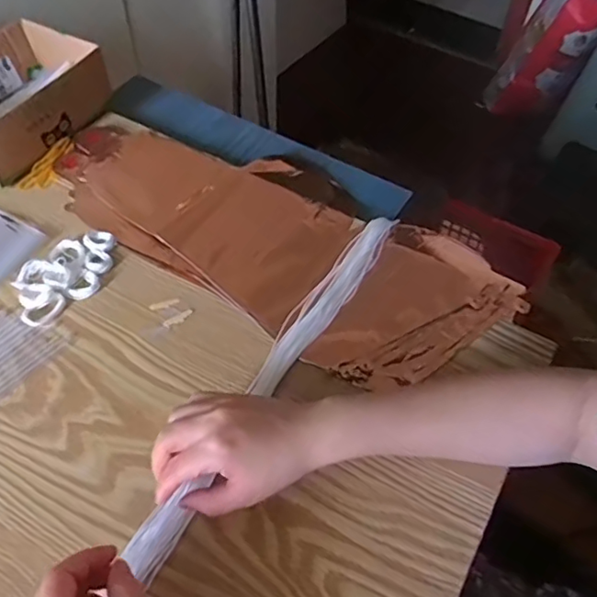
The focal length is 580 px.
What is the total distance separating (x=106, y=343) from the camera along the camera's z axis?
0.513m

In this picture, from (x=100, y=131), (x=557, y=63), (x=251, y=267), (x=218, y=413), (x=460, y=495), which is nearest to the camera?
(x=218, y=413)

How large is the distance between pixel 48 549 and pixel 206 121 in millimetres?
518

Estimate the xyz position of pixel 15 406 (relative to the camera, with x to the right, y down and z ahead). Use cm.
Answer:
(-23.0, 8.8, 47.4)

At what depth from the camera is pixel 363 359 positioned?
509 mm

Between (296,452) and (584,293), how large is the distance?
0.586 meters

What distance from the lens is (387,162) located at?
42.68 inches

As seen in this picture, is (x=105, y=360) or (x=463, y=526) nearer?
(x=463, y=526)

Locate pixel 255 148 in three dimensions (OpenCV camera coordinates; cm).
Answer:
(-5.3, -18.5, 71.9)

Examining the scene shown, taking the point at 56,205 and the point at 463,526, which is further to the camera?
the point at 56,205

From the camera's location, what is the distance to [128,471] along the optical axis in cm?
44.5

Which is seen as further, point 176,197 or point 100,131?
point 100,131

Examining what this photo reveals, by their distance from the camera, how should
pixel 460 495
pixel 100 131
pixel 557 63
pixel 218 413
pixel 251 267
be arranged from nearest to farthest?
pixel 218 413 → pixel 460 495 → pixel 251 267 → pixel 100 131 → pixel 557 63

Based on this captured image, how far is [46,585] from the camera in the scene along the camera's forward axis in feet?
1.046

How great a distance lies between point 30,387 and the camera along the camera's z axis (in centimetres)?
48.6

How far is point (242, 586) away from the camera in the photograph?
0.403 metres

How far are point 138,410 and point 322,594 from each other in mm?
200

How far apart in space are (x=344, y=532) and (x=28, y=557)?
0.223 m

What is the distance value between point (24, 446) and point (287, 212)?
330 millimetres

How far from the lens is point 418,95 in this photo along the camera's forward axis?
2.084 meters

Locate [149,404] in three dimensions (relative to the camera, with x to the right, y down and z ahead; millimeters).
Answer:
(-122, 87, 480)

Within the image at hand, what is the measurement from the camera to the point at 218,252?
0.570 meters

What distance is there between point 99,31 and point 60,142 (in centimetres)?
49.9
